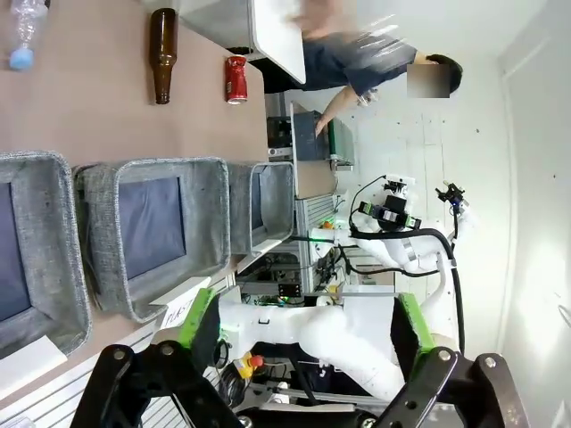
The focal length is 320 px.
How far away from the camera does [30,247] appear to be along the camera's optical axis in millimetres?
307

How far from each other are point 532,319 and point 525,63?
277.5 centimetres

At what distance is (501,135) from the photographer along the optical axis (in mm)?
3123

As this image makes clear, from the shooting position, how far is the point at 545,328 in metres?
2.411

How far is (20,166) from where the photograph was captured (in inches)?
10.90

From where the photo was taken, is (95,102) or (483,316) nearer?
(95,102)

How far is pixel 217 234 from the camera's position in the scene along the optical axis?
63.9 cm

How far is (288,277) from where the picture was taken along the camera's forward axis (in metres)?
2.308

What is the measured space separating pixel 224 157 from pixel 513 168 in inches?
144.64

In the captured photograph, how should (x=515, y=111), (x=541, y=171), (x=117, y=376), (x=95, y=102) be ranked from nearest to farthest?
(x=117, y=376) → (x=95, y=102) → (x=541, y=171) → (x=515, y=111)

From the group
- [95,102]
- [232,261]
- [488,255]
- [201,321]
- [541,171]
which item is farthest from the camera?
[488,255]

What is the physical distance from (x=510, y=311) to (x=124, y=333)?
4.157 m

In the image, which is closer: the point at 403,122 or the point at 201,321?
the point at 201,321

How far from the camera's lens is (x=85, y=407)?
0.069 metres

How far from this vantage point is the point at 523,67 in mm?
2527

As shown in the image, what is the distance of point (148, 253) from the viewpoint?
0.533m

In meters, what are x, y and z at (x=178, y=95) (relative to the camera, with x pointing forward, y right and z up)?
(0.619, -0.223, 0.257)

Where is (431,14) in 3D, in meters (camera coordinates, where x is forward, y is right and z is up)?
(2.371, 1.358, 1.900)

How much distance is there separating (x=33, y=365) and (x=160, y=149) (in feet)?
1.439

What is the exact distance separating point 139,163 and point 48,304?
0.222 metres

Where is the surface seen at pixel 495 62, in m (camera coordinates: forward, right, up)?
(3.026, 2.563, 1.902)

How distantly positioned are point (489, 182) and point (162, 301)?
3.813 m

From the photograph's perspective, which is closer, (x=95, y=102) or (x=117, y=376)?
(x=117, y=376)
